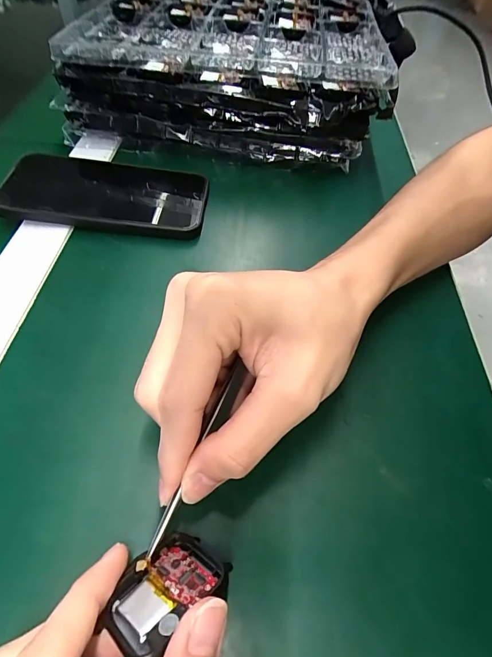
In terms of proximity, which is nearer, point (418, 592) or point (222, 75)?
point (418, 592)

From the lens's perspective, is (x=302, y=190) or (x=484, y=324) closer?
(x=302, y=190)

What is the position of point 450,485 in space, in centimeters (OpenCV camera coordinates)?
(10.6, 8.1, 20.0)

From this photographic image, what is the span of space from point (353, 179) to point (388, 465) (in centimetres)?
27.2

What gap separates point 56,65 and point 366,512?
40.8cm

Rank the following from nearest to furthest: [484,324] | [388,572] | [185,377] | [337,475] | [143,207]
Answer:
[185,377], [388,572], [337,475], [143,207], [484,324]

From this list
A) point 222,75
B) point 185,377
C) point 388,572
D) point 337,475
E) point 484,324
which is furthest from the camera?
point 484,324

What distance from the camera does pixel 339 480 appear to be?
200 millimetres

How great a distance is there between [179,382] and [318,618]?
119 mm

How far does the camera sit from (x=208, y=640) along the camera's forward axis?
0.425 feet

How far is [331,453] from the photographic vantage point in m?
0.21

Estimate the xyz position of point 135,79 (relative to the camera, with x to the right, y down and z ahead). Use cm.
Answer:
(-9.4, -21.1, 30.6)

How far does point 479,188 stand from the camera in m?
0.27

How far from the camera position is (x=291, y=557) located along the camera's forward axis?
18.0cm

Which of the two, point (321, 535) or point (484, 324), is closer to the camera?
point (321, 535)

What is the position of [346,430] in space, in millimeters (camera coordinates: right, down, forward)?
(57, 58, 215)

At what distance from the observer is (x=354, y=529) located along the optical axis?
0.614 ft

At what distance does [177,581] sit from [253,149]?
0.33 metres

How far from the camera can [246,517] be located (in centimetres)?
18.8

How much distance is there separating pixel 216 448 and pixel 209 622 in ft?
0.19

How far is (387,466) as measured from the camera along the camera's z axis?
0.20 meters

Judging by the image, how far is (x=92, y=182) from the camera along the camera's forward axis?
0.39 metres

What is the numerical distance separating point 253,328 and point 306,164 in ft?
0.79
